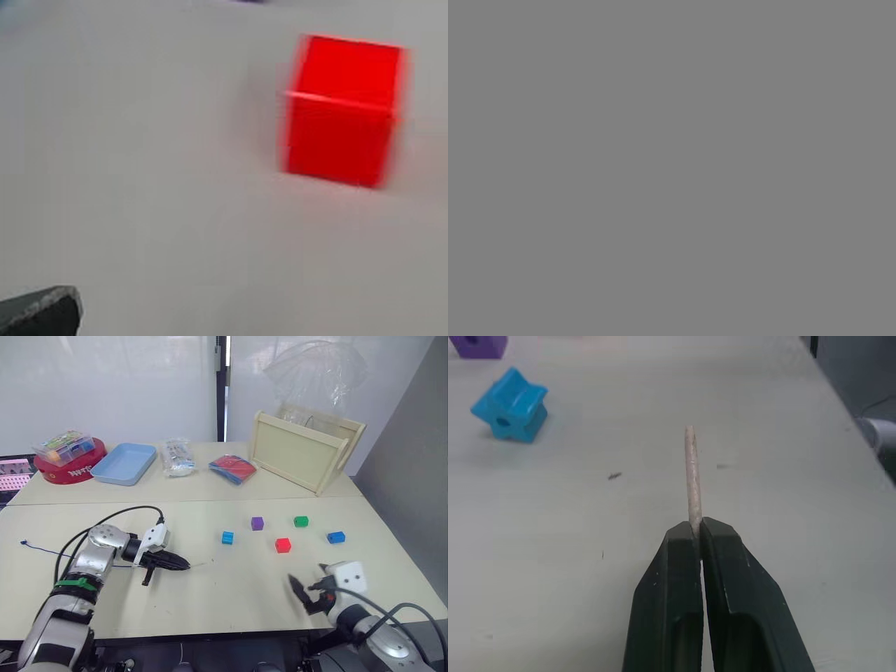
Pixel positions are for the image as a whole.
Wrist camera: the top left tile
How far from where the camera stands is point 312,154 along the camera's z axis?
0.628 feet

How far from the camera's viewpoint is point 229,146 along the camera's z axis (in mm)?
203

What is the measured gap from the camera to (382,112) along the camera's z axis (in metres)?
0.18

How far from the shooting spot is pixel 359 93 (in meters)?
0.18

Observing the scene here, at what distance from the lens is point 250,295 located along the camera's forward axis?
0.17 meters

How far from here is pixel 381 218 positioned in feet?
0.61

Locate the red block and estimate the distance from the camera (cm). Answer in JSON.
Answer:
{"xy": [346, 109], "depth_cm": 18.2}

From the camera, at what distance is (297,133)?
0.19 meters

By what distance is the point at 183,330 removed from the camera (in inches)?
6.29
